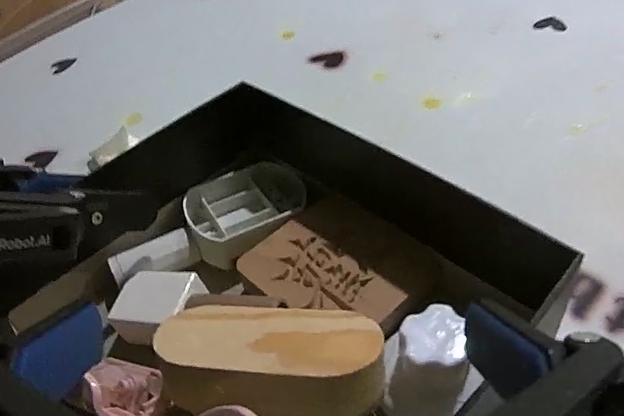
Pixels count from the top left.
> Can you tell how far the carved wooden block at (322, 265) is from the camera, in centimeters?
About 25.5 cm from the camera.
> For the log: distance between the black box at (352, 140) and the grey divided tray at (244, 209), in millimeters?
82 mm or so.
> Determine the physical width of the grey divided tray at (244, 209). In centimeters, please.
Best guess: 6.8 cm.
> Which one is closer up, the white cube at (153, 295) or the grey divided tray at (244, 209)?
the white cube
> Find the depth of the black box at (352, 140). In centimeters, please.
Depth: 25.3 cm.
